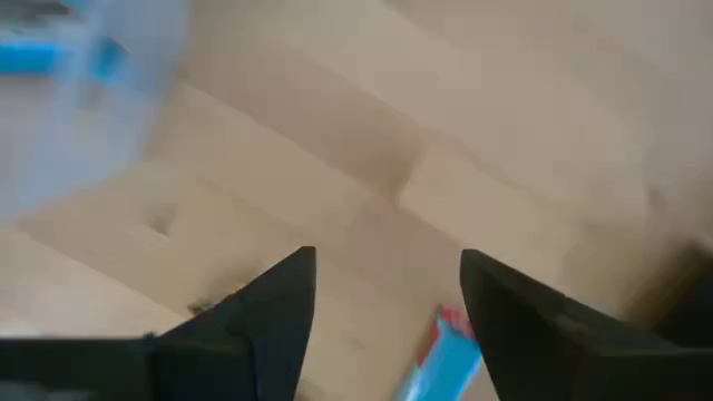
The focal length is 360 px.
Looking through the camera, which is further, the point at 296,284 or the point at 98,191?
the point at 98,191

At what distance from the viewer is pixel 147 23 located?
20.8cm

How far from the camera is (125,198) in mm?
235

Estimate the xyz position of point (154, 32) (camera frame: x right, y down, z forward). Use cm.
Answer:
(-11.8, -9.8, 20.9)

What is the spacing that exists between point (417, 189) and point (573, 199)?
0.095m

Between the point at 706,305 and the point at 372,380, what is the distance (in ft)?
0.701

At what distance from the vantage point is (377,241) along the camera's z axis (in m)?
0.230

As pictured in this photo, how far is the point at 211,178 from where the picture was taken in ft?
0.747

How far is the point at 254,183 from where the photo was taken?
0.743 feet

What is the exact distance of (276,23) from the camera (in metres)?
0.205

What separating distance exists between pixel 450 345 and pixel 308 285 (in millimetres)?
177

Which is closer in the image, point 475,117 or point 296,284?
point 296,284

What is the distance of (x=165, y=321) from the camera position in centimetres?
25.4

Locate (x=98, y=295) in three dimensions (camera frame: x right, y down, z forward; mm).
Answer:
(-183, 69, 253)

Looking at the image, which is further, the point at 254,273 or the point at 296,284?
the point at 254,273

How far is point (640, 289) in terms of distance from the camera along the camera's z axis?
227 millimetres

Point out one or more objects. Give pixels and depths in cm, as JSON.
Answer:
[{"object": "loose blue bar", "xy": [446, 357], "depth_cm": 23.0}]

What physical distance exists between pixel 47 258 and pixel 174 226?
100 millimetres
